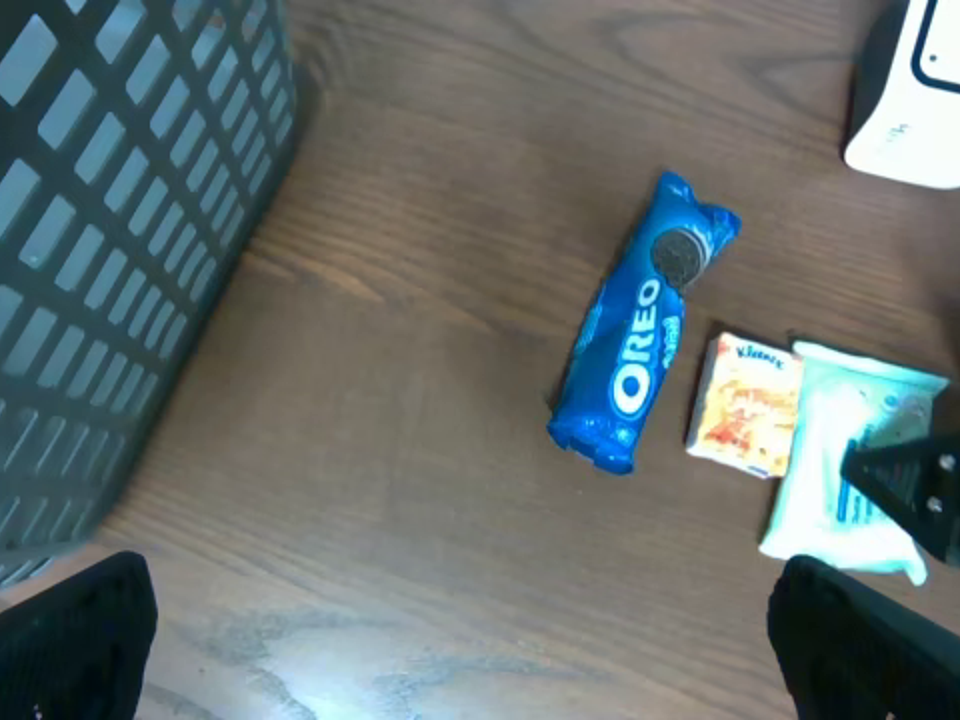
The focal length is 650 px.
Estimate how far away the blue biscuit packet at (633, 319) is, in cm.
39.6
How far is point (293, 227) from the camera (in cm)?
43.1
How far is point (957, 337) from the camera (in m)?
0.414
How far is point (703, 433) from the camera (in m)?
0.371
